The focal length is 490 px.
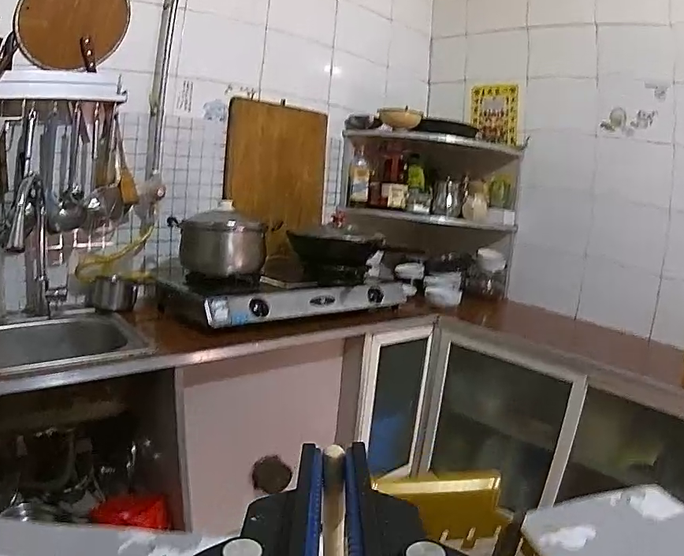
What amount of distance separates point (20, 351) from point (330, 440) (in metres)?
0.945

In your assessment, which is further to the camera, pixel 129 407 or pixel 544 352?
pixel 544 352

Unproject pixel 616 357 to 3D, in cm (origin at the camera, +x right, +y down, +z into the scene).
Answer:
(81.5, 21.3, 126.6)

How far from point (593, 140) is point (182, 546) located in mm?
1902

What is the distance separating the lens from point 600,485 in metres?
1.197

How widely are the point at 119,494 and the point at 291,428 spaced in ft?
1.859

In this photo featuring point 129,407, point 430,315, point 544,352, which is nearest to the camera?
point 129,407

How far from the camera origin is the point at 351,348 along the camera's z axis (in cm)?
141.0

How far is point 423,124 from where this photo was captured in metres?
1.850

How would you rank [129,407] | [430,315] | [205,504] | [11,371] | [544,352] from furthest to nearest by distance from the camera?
[430,315] → [544,352] → [205,504] → [129,407] → [11,371]

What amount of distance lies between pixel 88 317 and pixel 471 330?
3.720 feet

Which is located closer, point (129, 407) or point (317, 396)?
point (129, 407)

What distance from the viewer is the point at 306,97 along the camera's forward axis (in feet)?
5.906

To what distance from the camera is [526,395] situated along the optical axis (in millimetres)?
1372

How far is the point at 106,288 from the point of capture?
129.6 cm

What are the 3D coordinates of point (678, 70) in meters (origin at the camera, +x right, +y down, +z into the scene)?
(1.247, -0.823, 1.387)

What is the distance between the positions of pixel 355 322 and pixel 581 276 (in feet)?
3.275

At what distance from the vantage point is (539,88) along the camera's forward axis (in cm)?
184.0

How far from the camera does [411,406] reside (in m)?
1.606

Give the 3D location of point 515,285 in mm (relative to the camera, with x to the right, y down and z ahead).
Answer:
(735, 17, 1980)

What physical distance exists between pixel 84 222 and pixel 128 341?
44.6 cm

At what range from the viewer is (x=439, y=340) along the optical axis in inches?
62.10

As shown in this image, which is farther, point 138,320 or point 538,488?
point 538,488
